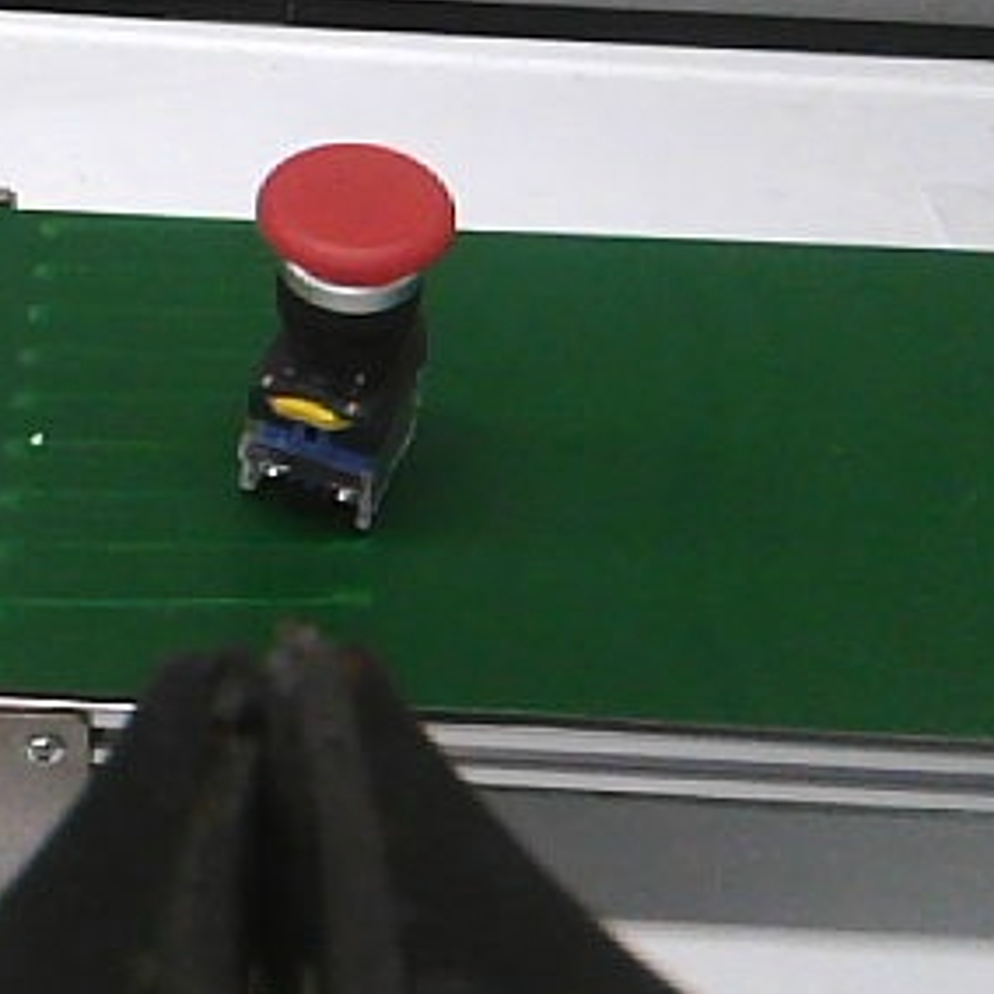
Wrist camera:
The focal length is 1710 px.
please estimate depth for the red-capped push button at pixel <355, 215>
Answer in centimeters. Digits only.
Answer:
32.2
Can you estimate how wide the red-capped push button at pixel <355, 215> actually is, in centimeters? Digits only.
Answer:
3.7
